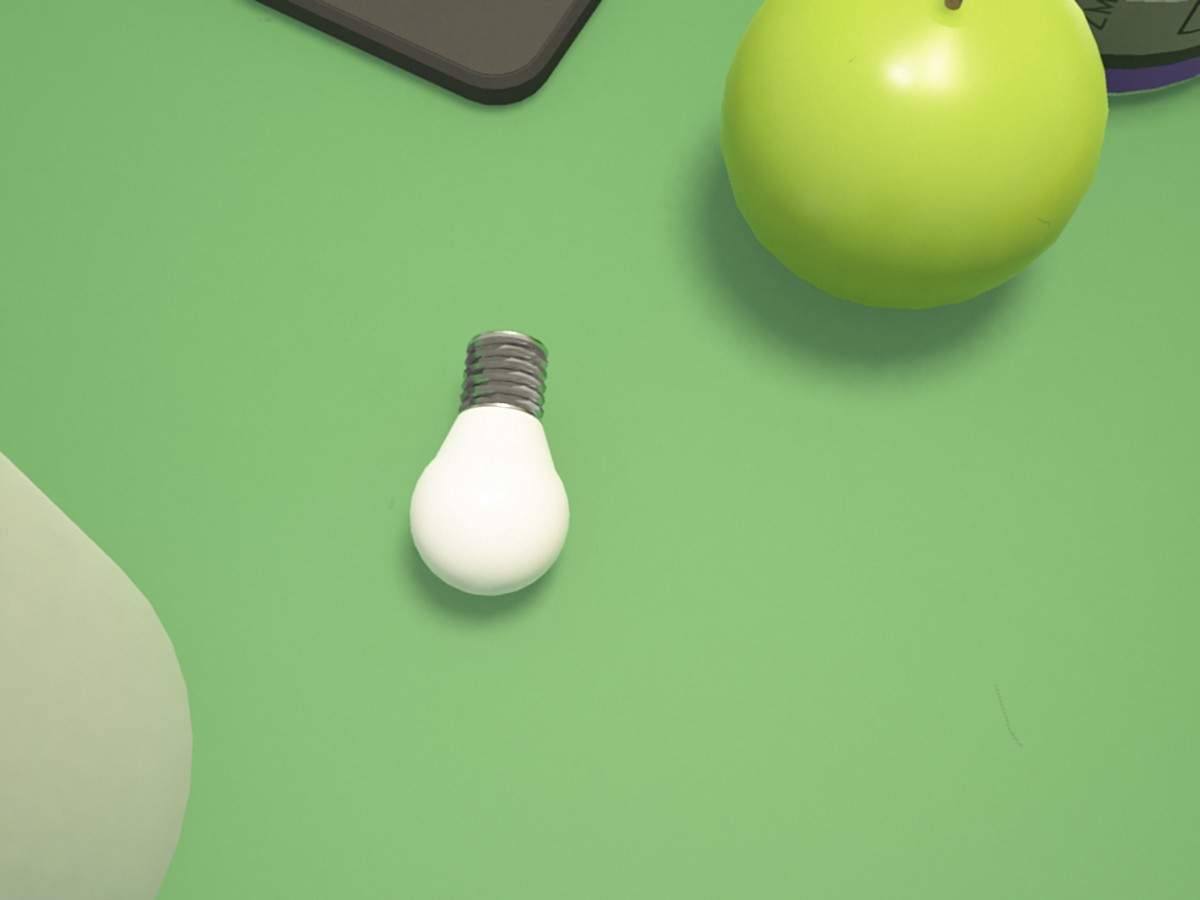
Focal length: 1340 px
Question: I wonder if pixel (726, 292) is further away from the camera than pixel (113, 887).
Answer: Yes

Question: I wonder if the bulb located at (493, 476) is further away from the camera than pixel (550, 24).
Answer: No

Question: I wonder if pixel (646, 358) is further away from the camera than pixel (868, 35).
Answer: Yes

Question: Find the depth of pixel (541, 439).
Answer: 212 millimeters

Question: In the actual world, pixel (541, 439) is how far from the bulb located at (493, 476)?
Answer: 14 millimeters

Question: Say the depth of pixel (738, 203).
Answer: 225 millimeters

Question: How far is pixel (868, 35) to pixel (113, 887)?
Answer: 160 millimeters

